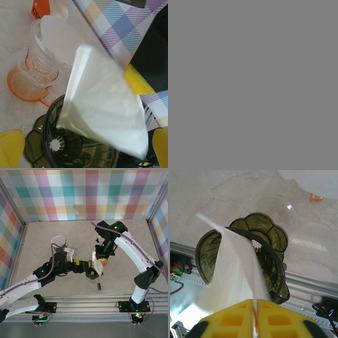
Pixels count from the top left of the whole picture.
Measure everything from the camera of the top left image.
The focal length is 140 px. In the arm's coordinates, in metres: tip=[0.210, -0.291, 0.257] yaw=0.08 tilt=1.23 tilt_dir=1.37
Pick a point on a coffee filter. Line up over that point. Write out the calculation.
Coffee filter: at (103, 115)
Where the gripper would land: (52, 151)
Error right in the image ≈ 0.039 m
Error up in the image ≈ 0.037 m
Image right, in the arm's axes = (cos(yaw), sin(yaw)) = (cos(0.08), sin(0.08)) = (0.997, 0.080)
Image up, in the arm's axes = (-sin(yaw), cos(yaw)) = (-0.080, 0.997)
Move = error right * image right + error up * image up = 0.039 * (0.997, 0.080) + 0.037 * (-0.080, 0.997) = (0.036, 0.040) m
New position = tip + move = (0.210, -0.291) + (0.036, 0.040) = (0.246, -0.251) m
Length of the move = sqrt(0.036^2 + 0.040^2) = 0.054 m
Lined up before moving (within 0.02 m)? 0.054 >= 0.02, so no
